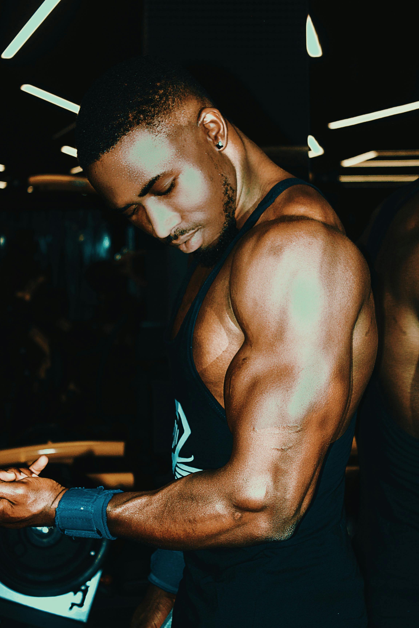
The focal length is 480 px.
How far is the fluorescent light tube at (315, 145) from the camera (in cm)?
619.5
